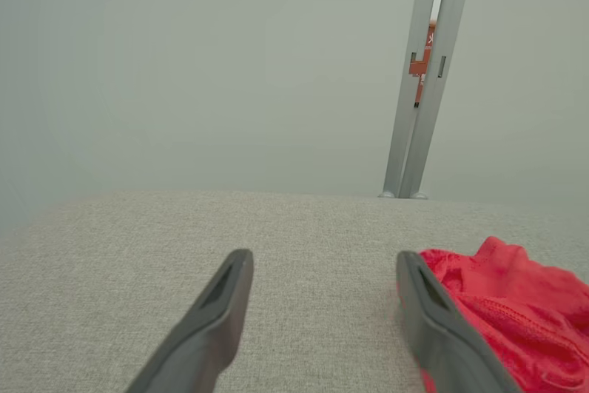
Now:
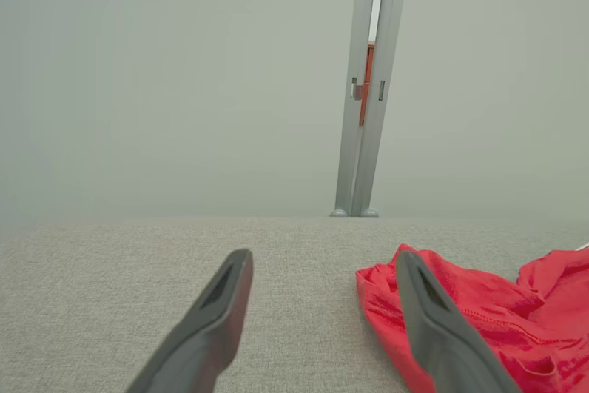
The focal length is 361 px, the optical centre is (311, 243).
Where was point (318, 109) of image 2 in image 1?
[373, 85]
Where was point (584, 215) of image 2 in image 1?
out of view
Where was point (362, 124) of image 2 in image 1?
[417, 106]
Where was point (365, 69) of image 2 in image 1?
[425, 44]
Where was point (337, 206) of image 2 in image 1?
[385, 188]
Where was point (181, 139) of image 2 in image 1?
[232, 114]
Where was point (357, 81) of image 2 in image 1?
[416, 57]
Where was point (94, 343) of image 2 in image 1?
[163, 311]
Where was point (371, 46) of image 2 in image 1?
[432, 24]
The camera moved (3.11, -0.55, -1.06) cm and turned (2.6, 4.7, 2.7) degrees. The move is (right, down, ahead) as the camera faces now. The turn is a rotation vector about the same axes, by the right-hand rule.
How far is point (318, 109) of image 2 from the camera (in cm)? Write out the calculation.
Match in image 1: (373, 85)
Lens distortion: small
Corrected for the turn = (373, 85) rotated by (-2.6, -4.7, -2.7) degrees = (335, 104)
Disparity in x = 335 - 318 = 17 px
Pixels from centre = 335 - 311 = 24 px
Depth = (focal length * move right - pixels from centre * move ahead) / disparity = (361 * 3.11 - 24 * (-1.06)) / 17 = (1122.71 - (-25.44)) / 17 = 1148.15 / 17 = 67.5 cm
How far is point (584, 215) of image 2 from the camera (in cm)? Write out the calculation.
Match in image 1: out of view, so can't triangulate
Depth ≈ 85.1 cm
